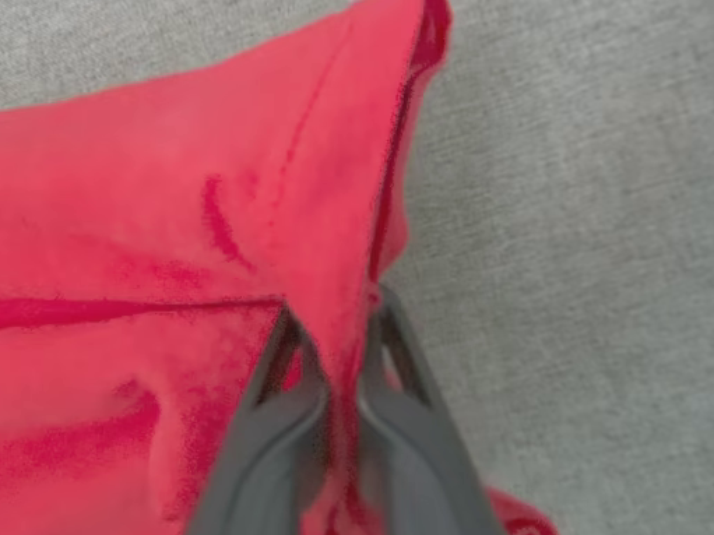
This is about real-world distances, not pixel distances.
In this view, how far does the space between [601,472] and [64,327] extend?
134mm

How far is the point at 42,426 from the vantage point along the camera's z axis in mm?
175

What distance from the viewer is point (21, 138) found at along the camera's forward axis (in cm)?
16.9

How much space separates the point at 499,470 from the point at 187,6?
14.4cm

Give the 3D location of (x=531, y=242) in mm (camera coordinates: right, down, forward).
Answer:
(40, -6, 161)

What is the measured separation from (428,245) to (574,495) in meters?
0.07

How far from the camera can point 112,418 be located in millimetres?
169

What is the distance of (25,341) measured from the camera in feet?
0.56

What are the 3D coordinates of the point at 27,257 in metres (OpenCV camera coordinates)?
(-0.083, -0.003, 0.167)

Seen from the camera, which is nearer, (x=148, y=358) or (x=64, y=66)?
(x=148, y=358)

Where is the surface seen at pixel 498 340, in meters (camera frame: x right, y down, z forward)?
(0.033, 0.017, 0.162)

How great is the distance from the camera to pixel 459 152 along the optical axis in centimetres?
16.5

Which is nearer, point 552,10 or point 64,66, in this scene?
point 552,10

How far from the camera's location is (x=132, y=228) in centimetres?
15.1

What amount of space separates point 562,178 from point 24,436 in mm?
153

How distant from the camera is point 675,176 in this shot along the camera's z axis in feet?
0.51

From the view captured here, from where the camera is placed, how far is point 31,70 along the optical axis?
19.1 centimetres

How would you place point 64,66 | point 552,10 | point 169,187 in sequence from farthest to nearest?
point 64,66
point 552,10
point 169,187

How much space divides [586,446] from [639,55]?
9.0cm

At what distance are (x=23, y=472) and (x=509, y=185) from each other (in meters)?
0.15

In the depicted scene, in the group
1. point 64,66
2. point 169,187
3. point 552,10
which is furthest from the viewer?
point 64,66

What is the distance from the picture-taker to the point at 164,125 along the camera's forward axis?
14.6 centimetres
